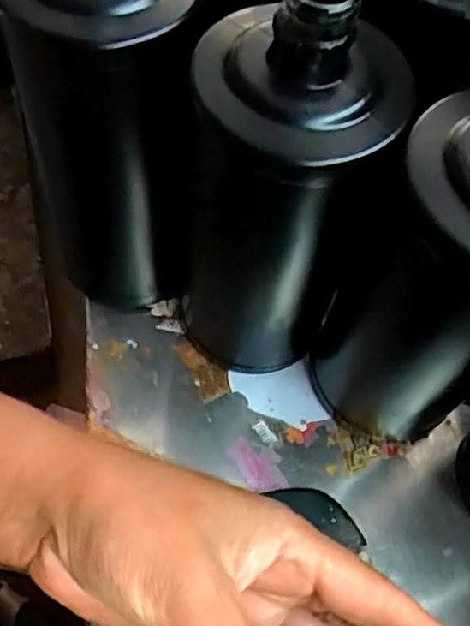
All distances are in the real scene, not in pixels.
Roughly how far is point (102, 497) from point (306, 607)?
3.49 inches

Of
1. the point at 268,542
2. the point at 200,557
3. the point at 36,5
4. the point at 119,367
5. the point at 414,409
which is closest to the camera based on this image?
the point at 200,557

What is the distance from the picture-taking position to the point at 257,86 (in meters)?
0.216

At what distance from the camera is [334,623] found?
22.3 cm

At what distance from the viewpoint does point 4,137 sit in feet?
3.545

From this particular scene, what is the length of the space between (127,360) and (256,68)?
0.180 meters

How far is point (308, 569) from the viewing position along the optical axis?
20.7 cm

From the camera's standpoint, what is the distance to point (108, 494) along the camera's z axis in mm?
197

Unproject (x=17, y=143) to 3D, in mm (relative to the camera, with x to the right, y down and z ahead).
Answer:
(-372, -289, 1073)

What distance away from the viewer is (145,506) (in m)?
0.194

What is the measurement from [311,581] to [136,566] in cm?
6.3

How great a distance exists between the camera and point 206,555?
0.611ft

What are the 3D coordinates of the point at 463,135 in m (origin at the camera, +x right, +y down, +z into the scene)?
(0.075, -0.058, 0.212)

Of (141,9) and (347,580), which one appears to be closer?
(347,580)

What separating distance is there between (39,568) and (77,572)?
0.069ft

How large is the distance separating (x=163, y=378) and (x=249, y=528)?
14.8 cm

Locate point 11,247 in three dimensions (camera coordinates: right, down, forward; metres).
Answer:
(-0.358, -0.104, 1.000)

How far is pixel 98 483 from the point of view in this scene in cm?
20.0

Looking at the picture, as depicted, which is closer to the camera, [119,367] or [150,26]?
[150,26]

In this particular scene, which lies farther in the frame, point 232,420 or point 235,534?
point 232,420

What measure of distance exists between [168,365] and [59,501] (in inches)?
5.95

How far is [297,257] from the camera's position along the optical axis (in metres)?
0.268

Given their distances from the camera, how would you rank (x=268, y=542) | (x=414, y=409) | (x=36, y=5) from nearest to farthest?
(x=268, y=542), (x=36, y=5), (x=414, y=409)
